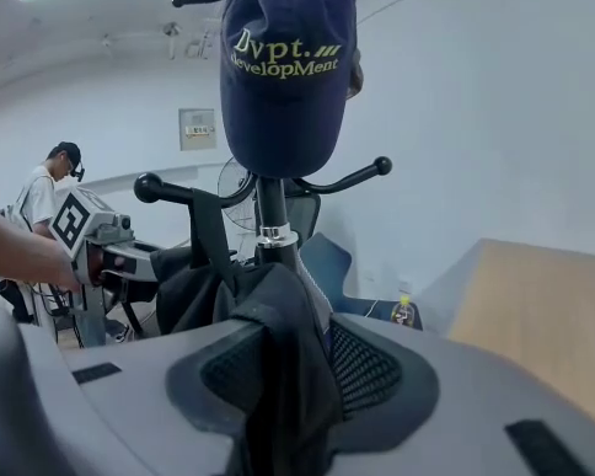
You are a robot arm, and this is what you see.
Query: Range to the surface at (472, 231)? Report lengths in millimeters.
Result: The surface at (472, 231) sits about 675mm away.
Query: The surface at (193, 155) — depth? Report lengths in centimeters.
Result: Somewhere near 208.4cm.
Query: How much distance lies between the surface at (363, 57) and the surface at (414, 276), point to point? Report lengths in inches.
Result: roughly 56.7in
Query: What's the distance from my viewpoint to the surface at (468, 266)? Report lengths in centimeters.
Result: About 71.5cm from the camera.
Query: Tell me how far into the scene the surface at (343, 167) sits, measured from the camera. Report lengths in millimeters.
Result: About 1251mm.
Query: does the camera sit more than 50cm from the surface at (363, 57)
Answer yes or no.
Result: Yes
